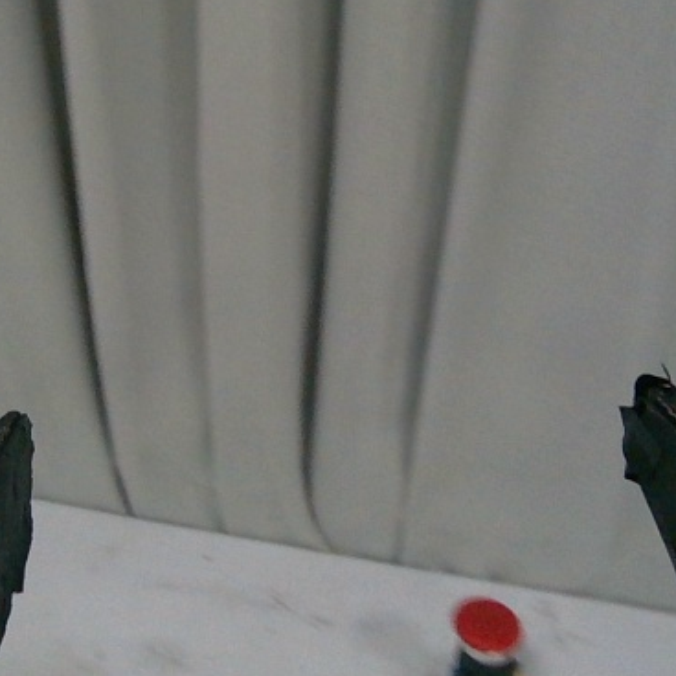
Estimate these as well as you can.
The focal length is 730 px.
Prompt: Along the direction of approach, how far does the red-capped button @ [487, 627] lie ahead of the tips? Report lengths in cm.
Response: 18.2

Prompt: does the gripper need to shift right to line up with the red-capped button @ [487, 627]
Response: Yes

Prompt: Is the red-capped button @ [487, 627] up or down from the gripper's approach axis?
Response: down

